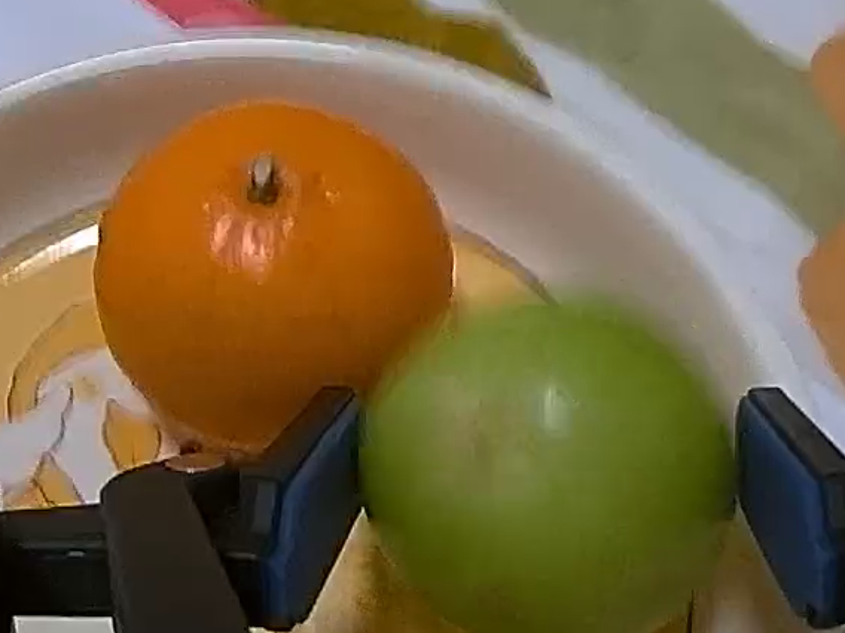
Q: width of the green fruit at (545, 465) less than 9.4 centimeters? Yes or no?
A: Yes
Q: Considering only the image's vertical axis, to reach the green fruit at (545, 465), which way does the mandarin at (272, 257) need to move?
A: Down
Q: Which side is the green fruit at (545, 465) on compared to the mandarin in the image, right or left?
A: Right
